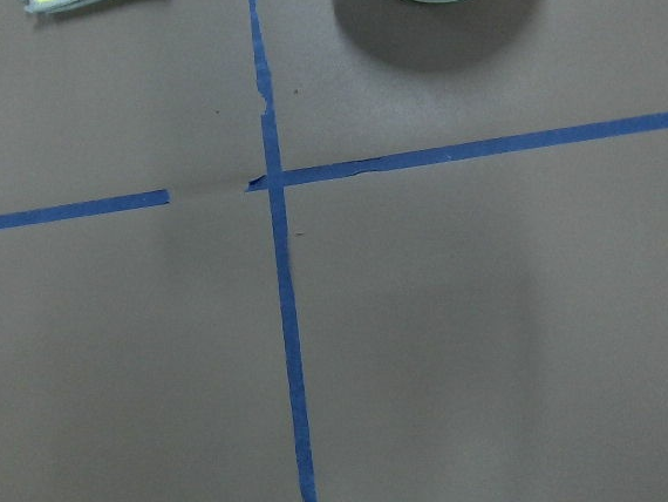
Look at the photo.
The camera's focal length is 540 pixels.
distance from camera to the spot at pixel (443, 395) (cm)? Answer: About 32.9 cm.
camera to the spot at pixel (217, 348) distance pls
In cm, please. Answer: About 34.7 cm.
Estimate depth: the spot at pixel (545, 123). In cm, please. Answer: About 33.8 cm.
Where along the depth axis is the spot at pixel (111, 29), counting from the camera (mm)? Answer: About 377 mm.
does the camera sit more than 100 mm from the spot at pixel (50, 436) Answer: Yes.
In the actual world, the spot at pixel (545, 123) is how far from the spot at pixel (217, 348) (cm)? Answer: About 25.1 cm.
